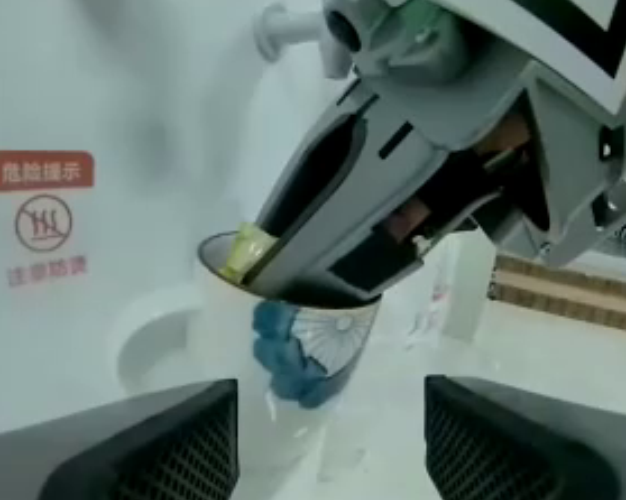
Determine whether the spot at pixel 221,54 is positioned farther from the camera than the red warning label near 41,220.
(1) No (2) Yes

(2) Yes

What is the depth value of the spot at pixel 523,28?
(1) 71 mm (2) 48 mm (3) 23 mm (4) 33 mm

(1) 71 mm

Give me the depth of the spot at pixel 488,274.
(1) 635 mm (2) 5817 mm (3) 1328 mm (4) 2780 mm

(3) 1328 mm

